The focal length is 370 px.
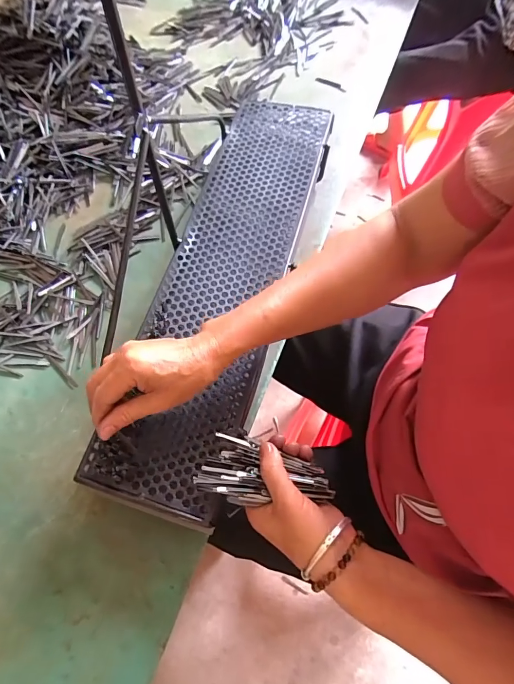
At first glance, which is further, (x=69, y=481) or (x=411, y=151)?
(x=411, y=151)

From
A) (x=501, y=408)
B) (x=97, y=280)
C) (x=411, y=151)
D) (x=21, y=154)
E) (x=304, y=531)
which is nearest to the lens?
(x=501, y=408)

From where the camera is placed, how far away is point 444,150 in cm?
114.5

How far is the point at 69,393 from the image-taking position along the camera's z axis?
0.444m

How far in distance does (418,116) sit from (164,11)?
2.971 feet

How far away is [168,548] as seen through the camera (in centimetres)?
37.6

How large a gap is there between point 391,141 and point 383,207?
0.251 m

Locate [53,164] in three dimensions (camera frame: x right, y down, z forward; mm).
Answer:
(-347, -296, 598)

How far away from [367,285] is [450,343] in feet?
0.295

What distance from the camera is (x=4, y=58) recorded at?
23.80 inches

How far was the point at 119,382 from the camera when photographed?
289mm

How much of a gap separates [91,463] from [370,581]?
0.879ft

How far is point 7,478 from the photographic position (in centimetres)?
39.3

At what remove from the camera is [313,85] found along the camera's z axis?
2.479 ft

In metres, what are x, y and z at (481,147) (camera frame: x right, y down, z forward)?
(0.147, -0.130, 0.277)

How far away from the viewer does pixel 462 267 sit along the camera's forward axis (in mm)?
307

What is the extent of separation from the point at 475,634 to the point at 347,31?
1032mm

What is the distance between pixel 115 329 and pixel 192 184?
28.4 cm

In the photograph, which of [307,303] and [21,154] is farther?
[21,154]

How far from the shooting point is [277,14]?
0.844 m

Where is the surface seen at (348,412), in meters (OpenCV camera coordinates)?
(0.120, 0.100, 0.523)

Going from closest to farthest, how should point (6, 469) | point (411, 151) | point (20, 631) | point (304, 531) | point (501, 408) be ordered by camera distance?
1. point (501, 408)
2. point (304, 531)
3. point (20, 631)
4. point (6, 469)
5. point (411, 151)

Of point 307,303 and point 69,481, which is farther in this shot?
point 69,481
